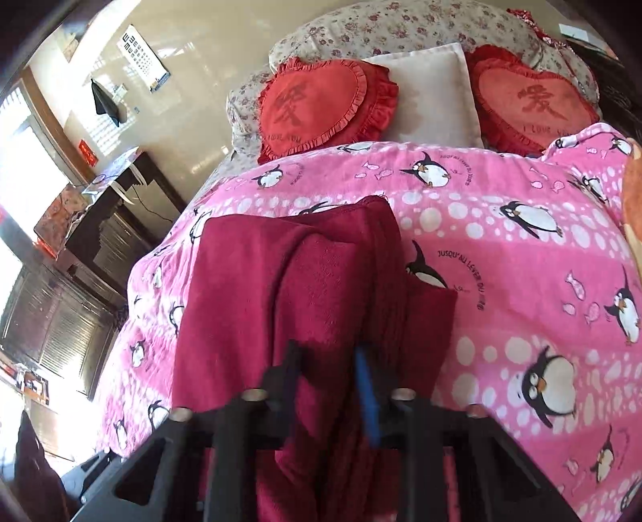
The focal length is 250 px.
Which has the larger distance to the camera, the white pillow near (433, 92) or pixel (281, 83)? pixel (281, 83)
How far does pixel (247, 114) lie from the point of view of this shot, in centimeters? 66.6 centimeters
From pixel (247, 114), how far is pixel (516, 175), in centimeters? 81.5 centimeters
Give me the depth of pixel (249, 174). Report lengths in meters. 0.331 meters
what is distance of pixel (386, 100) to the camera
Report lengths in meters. 0.404 meters
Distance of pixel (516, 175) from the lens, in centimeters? 17.4 centimeters
